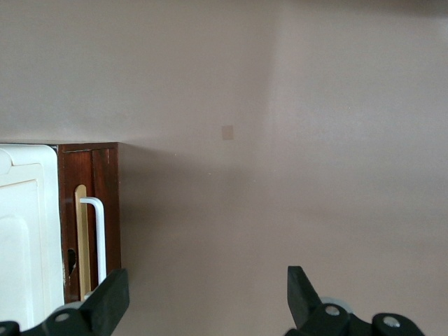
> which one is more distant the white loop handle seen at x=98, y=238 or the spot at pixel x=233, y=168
The spot at pixel x=233, y=168
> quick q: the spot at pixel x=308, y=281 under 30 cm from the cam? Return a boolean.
True
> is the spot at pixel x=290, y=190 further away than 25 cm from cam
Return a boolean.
True
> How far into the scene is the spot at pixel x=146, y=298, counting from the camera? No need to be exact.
62 cm
